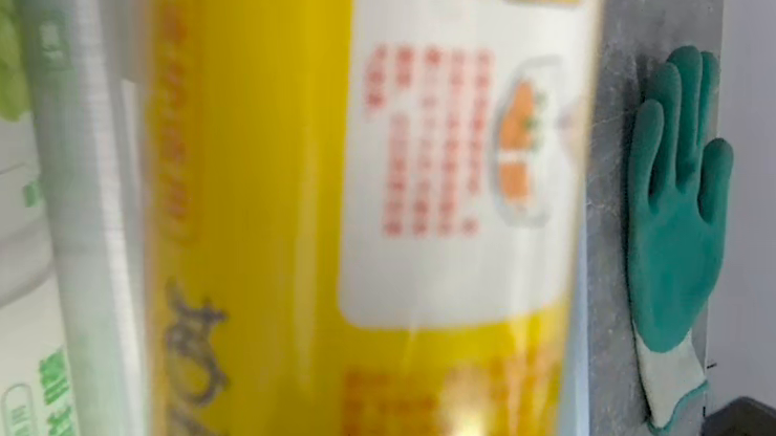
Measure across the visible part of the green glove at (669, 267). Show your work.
Actual span ~ 22.7 cm
Edges: (654, 427), (692, 47)
Span in the image = sqrt((692 - 654)**2 + (427 - 47)**2) = 382 px
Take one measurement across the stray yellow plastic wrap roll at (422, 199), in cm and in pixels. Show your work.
Actual span ~ 3.7 cm
Edges: (150, 199), (581, 199)
Span in the image = 581 - 150 = 431 px
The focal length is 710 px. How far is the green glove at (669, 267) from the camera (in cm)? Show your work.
Distance from the camera = focal length * actual span / span in the image = 710 * 22.7 / 382 = 42.2 cm
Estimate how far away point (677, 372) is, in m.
0.473
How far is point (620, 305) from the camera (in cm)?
43.2
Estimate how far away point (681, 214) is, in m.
0.435
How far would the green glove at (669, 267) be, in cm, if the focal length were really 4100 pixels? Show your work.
Distance from the camera = focal length * actual span / span in the image = 4100 * 22.7 / 382 = 243.6 cm
